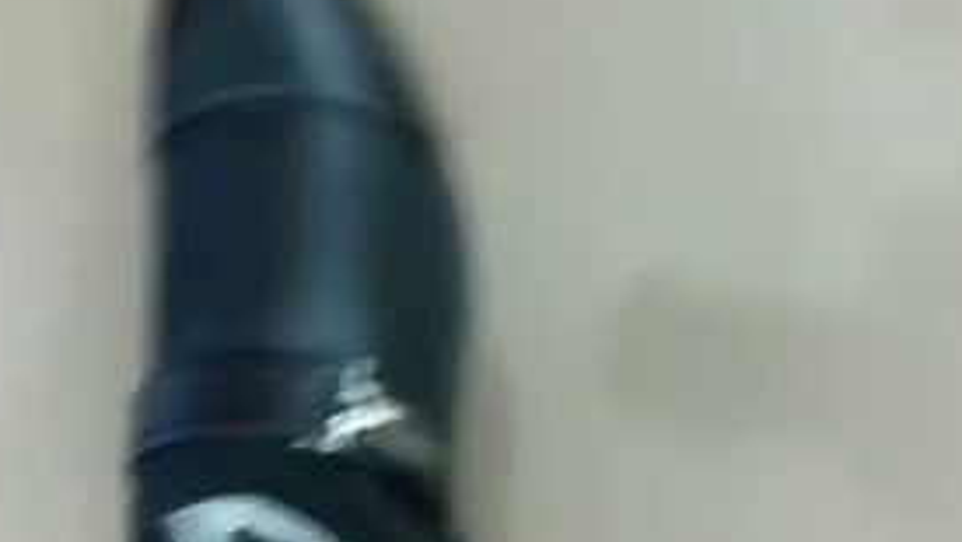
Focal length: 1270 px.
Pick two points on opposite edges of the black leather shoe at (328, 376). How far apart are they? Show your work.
Physical size ≈ 8.5 cm
Edge pixels: (153, 380), (458, 374)
Apparent size = √((458 - 153)² + (380 - 374)²) = 305 px
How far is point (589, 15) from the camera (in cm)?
36.7
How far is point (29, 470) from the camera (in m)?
0.42
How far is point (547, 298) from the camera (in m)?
0.38
